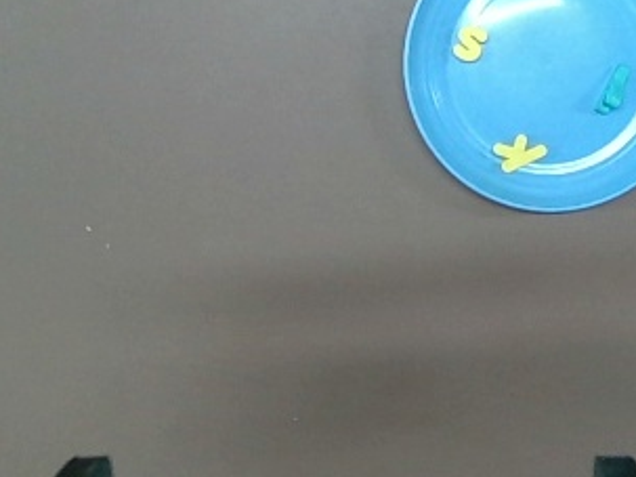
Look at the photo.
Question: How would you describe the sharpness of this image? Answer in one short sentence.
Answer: The image is slightly soft and low in resolution, but the main shapes are still clear.

Question: what depth is the blue plate @ (x=559, y=1) at
I need it in meters.
Answer: 0.523 meters.

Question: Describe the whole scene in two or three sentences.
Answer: A shiny blue plate sits at the upper right of a plain grey-brown surface, partly cut off by the edge of the photo. On it are two yellow letter-shaped pieces and a small teal piece. Two dark gripper tips show at the bottom corners, and the rest of the surface is nearly empty apart from a few tiny specks.

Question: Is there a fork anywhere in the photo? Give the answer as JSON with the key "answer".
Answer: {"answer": "no"}

Question: how far is point (x=95, y=11) from the blue plate @ (x=559, y=1) in real life
I need it in meters.
Answer: 0.319 meters.

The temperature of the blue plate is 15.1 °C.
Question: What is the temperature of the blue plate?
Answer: 15.1 °C

